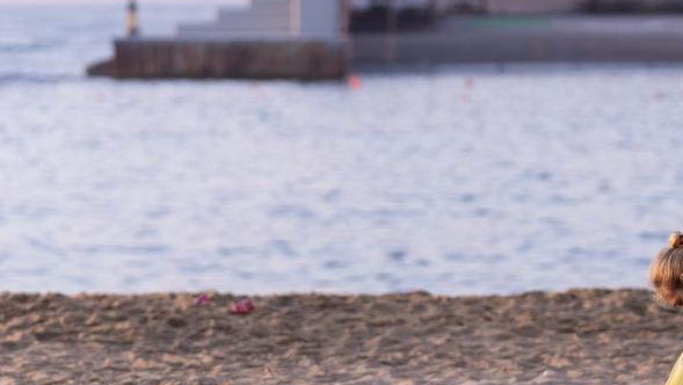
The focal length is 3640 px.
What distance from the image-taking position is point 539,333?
21.2 metres

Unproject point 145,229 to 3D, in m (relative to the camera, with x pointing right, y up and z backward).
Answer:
(-1.88, -0.35, -35.07)

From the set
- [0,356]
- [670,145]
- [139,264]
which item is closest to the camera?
[0,356]

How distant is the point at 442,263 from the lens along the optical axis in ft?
98.9

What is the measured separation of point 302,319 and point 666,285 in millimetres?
10304

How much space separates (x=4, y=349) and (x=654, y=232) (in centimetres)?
1497

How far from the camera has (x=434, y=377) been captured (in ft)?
60.3

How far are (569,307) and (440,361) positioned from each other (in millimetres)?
3630

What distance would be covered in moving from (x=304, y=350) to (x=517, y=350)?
1.19 m

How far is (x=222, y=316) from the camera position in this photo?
21990 millimetres

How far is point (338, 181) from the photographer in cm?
4421

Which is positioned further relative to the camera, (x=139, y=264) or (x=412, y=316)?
(x=139, y=264)

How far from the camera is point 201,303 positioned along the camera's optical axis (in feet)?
74.4

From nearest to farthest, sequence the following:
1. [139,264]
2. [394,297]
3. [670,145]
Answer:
[394,297]
[139,264]
[670,145]

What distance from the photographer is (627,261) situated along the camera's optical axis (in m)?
30.3

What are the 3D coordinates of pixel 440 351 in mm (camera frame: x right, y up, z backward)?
(538, -871, -19888)

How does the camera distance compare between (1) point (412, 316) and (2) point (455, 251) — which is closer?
(1) point (412, 316)

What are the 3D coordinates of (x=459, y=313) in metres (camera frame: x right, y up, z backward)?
(0.72, -0.74, -22.31)

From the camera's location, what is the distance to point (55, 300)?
905 inches

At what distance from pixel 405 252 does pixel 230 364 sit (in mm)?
12460

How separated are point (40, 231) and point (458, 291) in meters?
9.05

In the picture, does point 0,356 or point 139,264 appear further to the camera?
point 139,264

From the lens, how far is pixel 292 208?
38.6 meters
